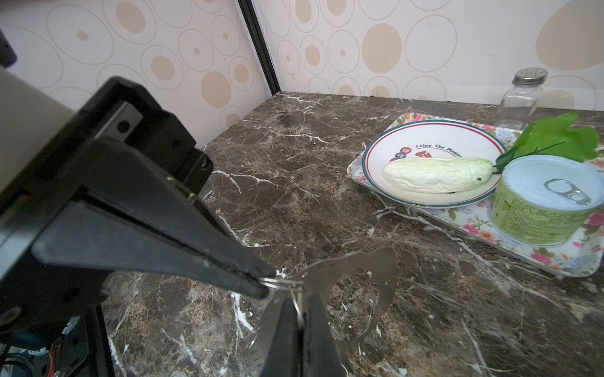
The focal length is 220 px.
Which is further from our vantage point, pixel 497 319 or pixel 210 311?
pixel 210 311

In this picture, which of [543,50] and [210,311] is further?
[543,50]

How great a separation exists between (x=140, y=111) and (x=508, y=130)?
483 millimetres

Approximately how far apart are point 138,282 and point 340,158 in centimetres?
42.9

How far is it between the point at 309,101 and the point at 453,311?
60.7 cm

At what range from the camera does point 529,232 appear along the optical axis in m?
0.230

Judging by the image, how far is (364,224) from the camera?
0.324 meters

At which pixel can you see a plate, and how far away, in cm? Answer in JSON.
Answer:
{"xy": [427, 135], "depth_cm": 39.0}

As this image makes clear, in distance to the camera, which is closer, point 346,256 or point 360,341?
point 360,341

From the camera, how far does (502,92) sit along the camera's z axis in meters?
0.433

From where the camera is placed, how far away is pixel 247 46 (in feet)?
2.480

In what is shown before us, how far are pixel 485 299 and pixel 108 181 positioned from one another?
318 mm

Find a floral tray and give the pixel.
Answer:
[561, 263]

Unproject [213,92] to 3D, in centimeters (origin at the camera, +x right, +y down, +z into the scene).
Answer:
(-29.2, -29.6, 71.1)

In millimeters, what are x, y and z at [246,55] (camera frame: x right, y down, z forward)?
(-196, -437, 759)

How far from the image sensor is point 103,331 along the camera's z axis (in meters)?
0.332

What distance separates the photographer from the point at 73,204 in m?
0.077

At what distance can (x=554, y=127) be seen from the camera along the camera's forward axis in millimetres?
223

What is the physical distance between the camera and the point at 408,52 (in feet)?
1.643

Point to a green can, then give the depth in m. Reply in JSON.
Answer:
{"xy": [541, 209], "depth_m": 0.209}

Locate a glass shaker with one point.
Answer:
(521, 97)

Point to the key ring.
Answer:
(385, 296)

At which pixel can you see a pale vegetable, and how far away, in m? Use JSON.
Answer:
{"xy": [435, 175], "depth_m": 0.285}
